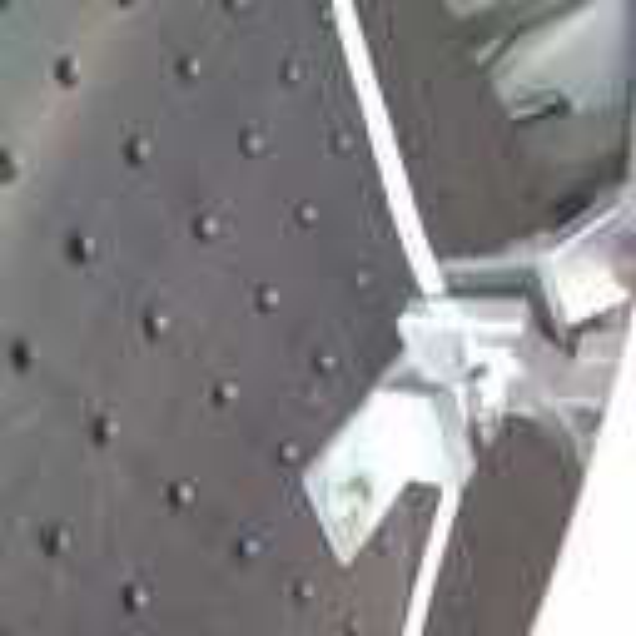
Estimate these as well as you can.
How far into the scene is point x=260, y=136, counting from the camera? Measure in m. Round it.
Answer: 0.16 meters
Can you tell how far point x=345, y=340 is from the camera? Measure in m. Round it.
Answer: 0.17 meters
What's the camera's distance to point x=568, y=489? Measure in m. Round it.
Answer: 0.26 meters
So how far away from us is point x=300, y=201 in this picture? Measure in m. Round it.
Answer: 0.16 meters
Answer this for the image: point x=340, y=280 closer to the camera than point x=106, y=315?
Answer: Nope
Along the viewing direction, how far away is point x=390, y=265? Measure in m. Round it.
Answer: 0.19 meters
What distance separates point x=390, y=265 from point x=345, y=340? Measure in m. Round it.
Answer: 0.03 meters
